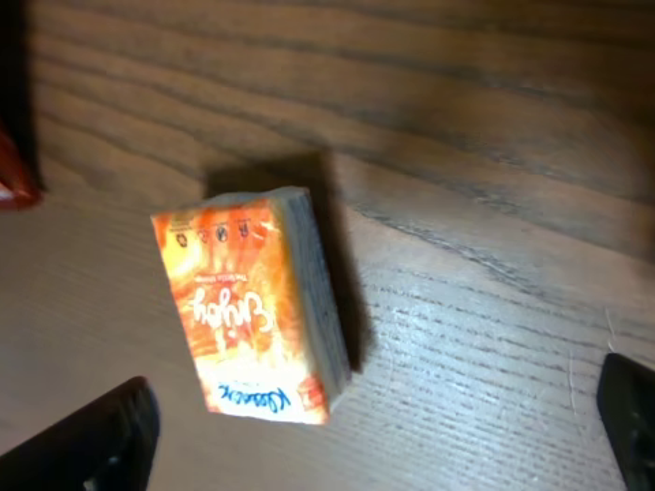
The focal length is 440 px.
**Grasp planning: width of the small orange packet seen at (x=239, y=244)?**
5.2 centimetres

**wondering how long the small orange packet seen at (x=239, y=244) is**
7.4 centimetres

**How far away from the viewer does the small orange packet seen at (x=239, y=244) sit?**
13.1 centimetres

